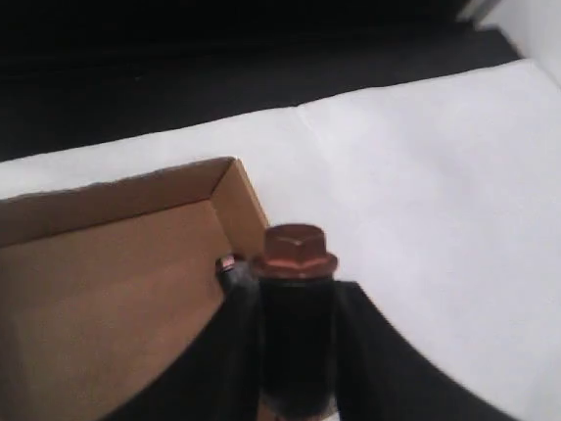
Find the depth of the black sleeve @ [295, 344]. Measure in inches. Answer in JSON.
=> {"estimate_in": 4.2}
Compare the depth of point [95, 167] and the copper bolt @ [292, 252]; which is closer to the camera? Answer in JSON.
=> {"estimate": "copper bolt @ [292, 252]"}
In this picture, how far from the camera is point [183, 90]? Measure in inches. Answer in JSON.
=> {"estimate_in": 15.5}
Can you estimate how far the copper bolt @ [292, 252] is from the black sleeve @ [295, 344]? Measure in inches. Answer in JSON.
=> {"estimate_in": 0.8}
What's the range from the camera to point [398, 340]? Measure in inches. Answer in JSON.
=> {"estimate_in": 3.5}
Please tell me the depth of point [152, 127] as seen from the camera. Measure in inches. Answer in JSON.
=> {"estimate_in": 14.2}
